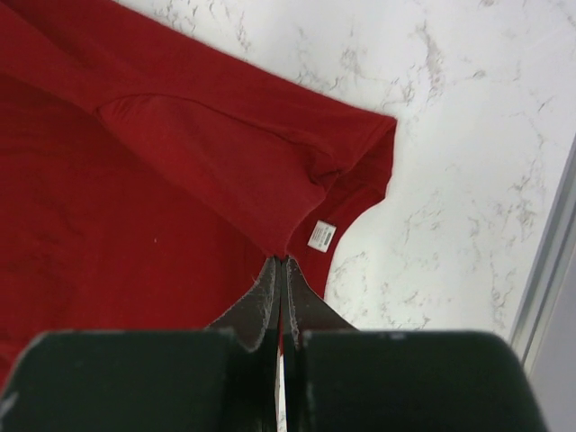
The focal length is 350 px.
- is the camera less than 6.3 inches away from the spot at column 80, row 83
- no
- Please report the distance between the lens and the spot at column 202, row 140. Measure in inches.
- 12.4 inches
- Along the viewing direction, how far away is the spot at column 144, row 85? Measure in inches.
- 12.7 inches
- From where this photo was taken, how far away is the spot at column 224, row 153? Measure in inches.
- 12.4 inches
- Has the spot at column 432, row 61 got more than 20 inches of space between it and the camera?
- no
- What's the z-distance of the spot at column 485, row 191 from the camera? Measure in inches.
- 13.8 inches
